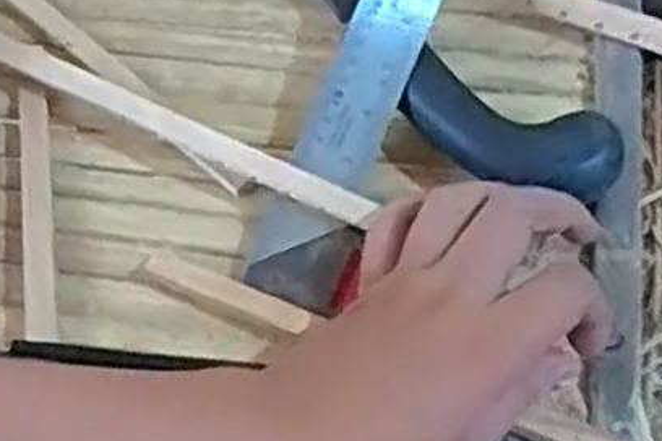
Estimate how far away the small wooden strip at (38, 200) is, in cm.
50.5
